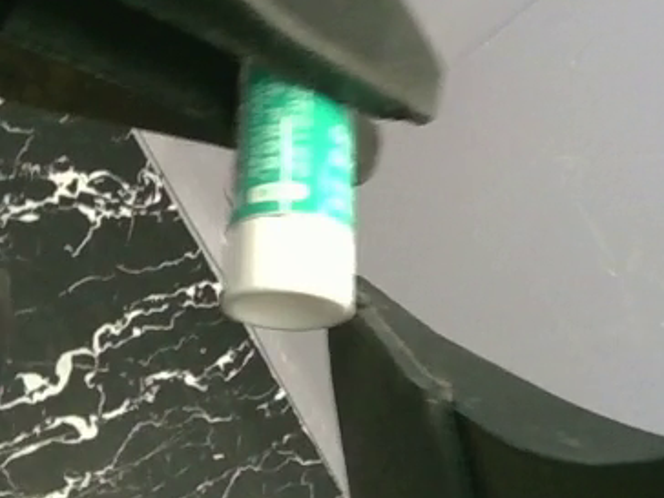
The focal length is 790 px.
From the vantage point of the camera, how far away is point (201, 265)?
693 mm

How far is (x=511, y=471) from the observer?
68 mm

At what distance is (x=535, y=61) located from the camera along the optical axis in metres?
0.52

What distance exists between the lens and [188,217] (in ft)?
2.33

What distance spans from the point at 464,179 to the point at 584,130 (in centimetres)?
8.8

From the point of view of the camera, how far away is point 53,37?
13.5 centimetres

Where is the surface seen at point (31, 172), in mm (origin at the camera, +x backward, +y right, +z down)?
(-629, -250, -63)

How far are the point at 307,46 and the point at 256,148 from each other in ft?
0.06

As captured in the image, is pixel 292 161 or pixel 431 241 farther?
pixel 431 241

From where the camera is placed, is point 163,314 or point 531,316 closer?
point 531,316

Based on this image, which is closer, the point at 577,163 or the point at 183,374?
the point at 577,163

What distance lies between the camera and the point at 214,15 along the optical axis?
0.377 feet

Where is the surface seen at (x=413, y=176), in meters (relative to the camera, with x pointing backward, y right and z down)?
(-0.587, 0.056, -0.053)

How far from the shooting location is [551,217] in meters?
0.53

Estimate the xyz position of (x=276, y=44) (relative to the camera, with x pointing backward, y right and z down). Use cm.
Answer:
(-11.8, -0.9, -3.1)

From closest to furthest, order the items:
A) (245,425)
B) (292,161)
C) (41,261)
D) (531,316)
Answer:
(292,161) < (531,316) < (41,261) < (245,425)

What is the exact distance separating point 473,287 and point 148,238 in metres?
0.27

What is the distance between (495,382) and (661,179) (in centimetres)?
43.2

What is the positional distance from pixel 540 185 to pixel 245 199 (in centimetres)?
43.9

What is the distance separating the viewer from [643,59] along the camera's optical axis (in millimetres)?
480

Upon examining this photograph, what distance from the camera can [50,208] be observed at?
0.62 m

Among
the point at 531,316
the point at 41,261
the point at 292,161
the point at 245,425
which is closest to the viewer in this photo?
the point at 292,161

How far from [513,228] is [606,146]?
8.1cm
